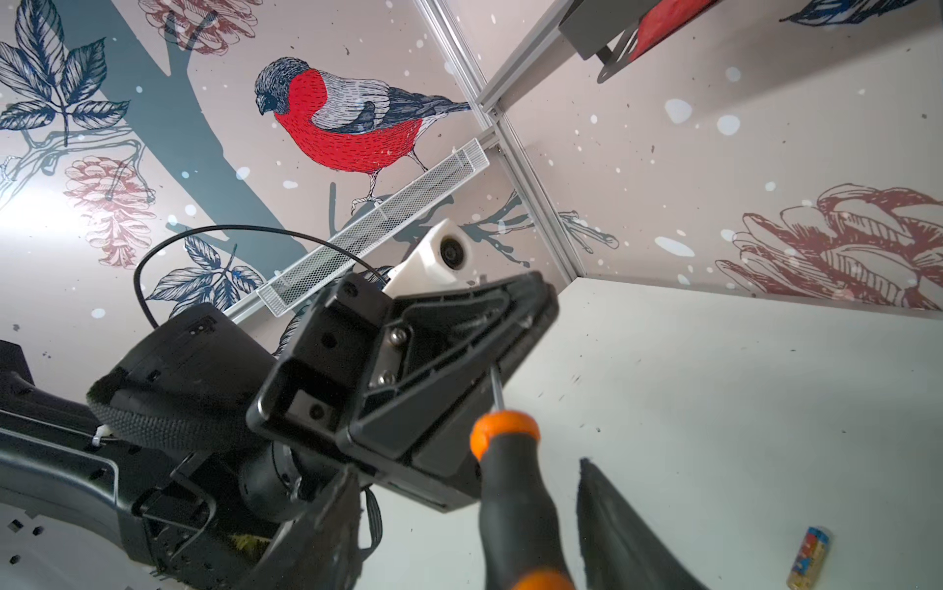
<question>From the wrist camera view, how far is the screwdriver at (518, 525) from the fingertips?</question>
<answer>About 28 mm straight-line.</answer>
